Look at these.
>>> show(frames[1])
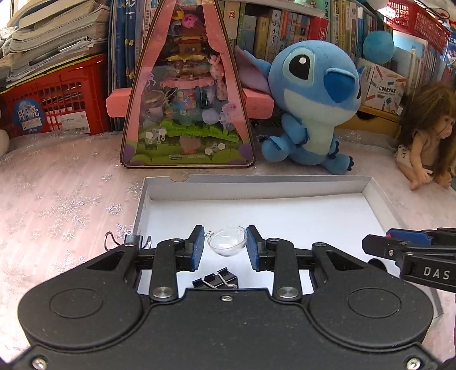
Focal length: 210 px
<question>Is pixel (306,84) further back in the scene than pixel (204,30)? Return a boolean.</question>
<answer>True</answer>
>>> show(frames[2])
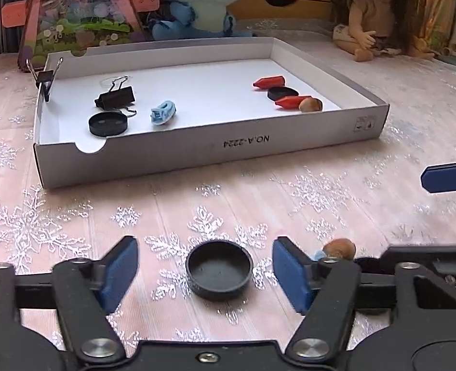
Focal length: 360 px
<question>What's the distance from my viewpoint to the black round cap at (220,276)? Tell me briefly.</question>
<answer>Close to 18.2cm.</answer>
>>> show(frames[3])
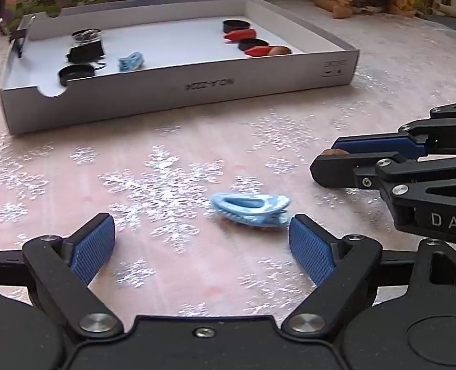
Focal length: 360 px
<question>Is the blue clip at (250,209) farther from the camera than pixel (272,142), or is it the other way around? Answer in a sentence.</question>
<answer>Pixel (272,142) is the farther one.</answer>
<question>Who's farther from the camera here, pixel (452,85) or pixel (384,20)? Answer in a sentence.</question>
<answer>Pixel (384,20) is the more distant one.</answer>
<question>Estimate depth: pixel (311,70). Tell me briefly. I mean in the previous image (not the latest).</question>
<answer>Roughly 41.3cm from the viewpoint.</answer>
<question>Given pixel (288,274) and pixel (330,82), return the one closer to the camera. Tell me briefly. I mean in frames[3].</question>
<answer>Going with pixel (288,274).</answer>
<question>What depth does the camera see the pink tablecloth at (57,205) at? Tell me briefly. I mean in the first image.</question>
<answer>Close to 20.1cm.</answer>
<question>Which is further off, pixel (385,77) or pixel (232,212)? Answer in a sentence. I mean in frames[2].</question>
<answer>Pixel (385,77) is further away.</answer>
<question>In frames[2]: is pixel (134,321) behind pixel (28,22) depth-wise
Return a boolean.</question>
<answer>False</answer>
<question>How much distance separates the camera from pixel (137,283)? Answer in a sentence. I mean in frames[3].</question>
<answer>It's 14.7cm away.</answer>
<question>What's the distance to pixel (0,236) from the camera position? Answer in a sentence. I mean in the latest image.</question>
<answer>Pixel (0,236) sits about 15.3cm away.</answer>
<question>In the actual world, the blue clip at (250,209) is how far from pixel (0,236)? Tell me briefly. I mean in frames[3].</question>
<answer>12.8cm or so.</answer>
